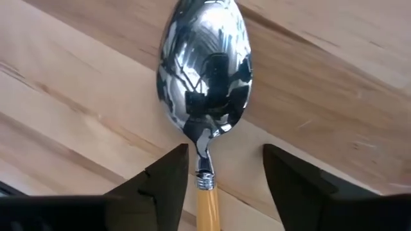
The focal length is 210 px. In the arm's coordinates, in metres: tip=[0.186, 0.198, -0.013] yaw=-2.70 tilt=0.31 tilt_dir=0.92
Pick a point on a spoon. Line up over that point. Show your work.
Spoon: pixel (203, 63)
Where the gripper would land: (230, 146)
Offset right in the image ≈ -0.011 m
Offset up in the image ≈ 0.047 m
Image right, in the arm's axes = (cos(yaw), sin(yaw)) = (cos(-2.70), sin(-2.70)) = (-0.904, -0.427)
Image up, in the arm's axes = (-sin(yaw), cos(yaw)) = (0.427, -0.904)
Move = offset right × image right + offset up × image up = -0.011 × (-0.904, -0.427) + 0.047 × (0.427, -0.904) = (0.030, -0.038) m
Goal = tip + move = (0.186, 0.198) + (0.030, -0.038) = (0.216, 0.160) m
Length of the move = √(0.030² + (-0.038)²) = 0.048 m
Lined up to begin with (within 0.02 m)? 0.048 ≥ 0.02, so no
